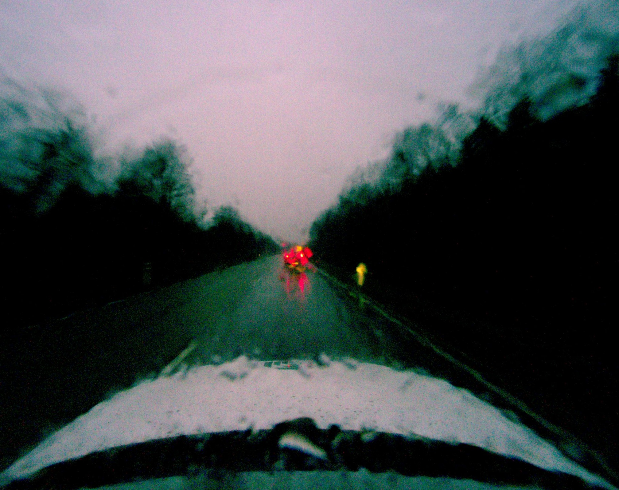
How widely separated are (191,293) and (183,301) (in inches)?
75.3

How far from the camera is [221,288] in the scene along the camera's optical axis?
1194 cm

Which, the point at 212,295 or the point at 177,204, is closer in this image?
the point at 212,295

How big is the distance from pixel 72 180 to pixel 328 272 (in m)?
15.5

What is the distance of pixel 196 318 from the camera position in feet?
21.3

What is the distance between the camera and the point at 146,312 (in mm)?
7348

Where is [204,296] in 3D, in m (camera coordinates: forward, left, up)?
(9.87, 3.58, -1.75)

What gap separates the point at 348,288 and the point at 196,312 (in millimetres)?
6122

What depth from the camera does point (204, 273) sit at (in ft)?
62.2

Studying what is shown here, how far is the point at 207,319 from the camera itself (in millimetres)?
6555

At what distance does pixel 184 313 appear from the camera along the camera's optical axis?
6948 mm

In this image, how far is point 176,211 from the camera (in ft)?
86.8

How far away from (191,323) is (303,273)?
1682cm

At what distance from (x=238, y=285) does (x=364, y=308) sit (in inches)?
217

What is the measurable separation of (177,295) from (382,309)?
676 centimetres

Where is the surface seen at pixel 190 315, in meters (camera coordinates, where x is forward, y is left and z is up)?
(6.89, 2.86, -1.67)

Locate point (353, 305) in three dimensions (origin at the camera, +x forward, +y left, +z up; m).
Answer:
(13.08, -1.89, -2.58)

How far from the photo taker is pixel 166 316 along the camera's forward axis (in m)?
6.64

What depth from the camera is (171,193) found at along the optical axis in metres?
33.5
